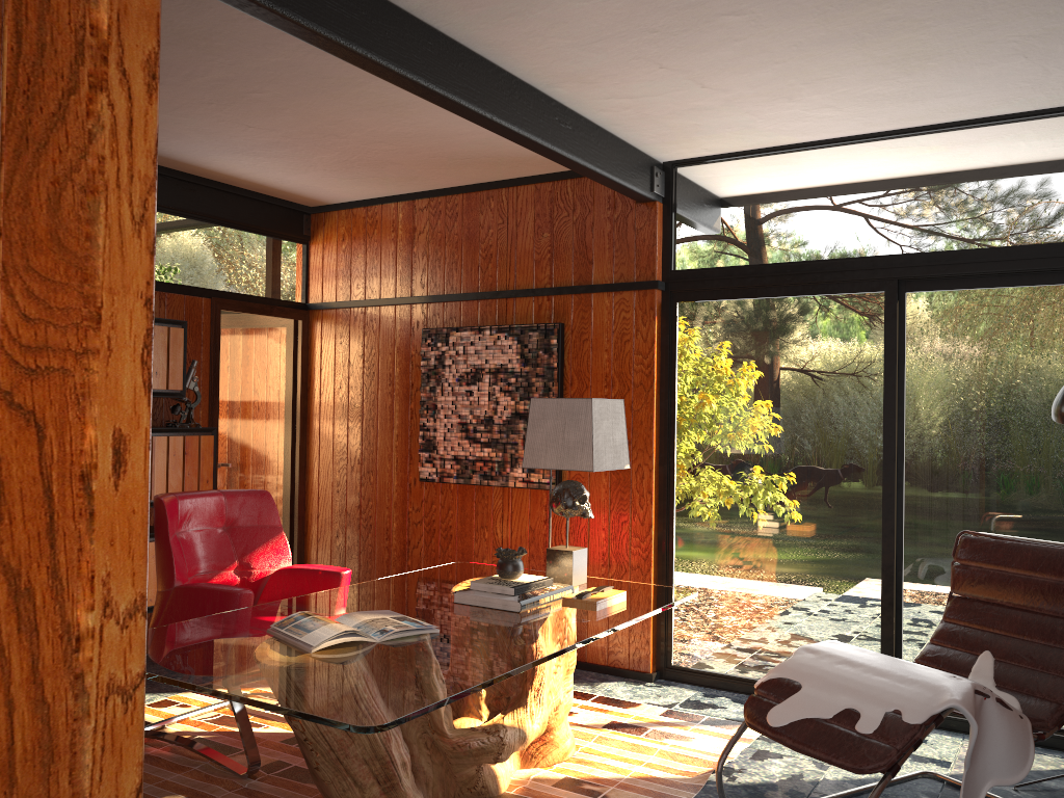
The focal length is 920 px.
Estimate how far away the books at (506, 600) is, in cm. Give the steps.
Endpoints: (454, 602), (572, 595)
True size ≈ 42.5 cm
Size in pixels = √((572 − 454)² + (602 − 595)²) = 118 px
Distance = focal length × true size ÷ size in pixels = 920 × 42.5 ÷ 118 = 331.4 cm
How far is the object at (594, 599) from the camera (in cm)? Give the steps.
Endpoints: (562, 599), (626, 602)
True size ≈ 22.5 cm
Size in pixels = √((626 − 562)² + (602 − 599)²) = 64 px
Distance = focal length × true size ÷ size in pixels = 920 × 22.5 ÷ 64 = 323.4 cm
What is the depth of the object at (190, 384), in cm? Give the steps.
Endpoints: (193, 359), (189, 426)
True size ≈ 34.9 cm
Size in pixels = √((193 − 189)² + (426 − 359)²) = 67 px
Distance = focal length × true size ÷ size in pixels = 920 × 34.9 ÷ 67 = 479.2 cm
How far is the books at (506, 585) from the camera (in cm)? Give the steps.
Endpoints: (470, 586), (552, 583)
True size ≈ 29.7 cm
Size in pixels = √((552 − 470)² + (586 − 583)²) = 82 px
Distance = focal length × true size ÷ size in pixels = 920 × 29.7 ÷ 82 = 333.2 cm
